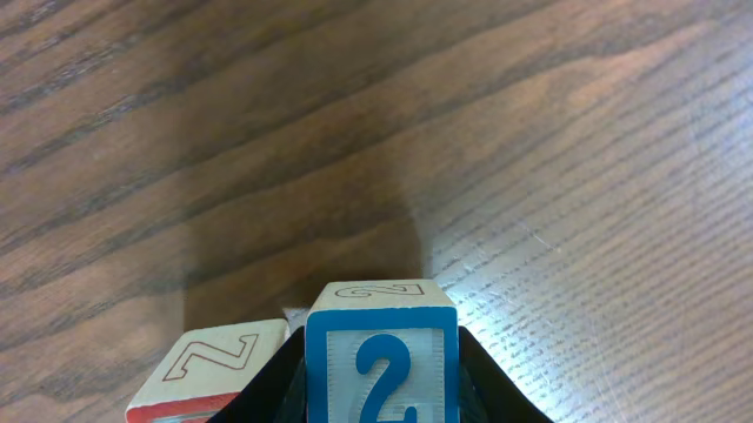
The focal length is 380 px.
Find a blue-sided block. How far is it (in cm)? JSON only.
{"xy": [382, 350], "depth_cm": 7.8}
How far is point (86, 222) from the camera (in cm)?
9.8
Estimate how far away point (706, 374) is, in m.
0.125
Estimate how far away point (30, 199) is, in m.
0.095
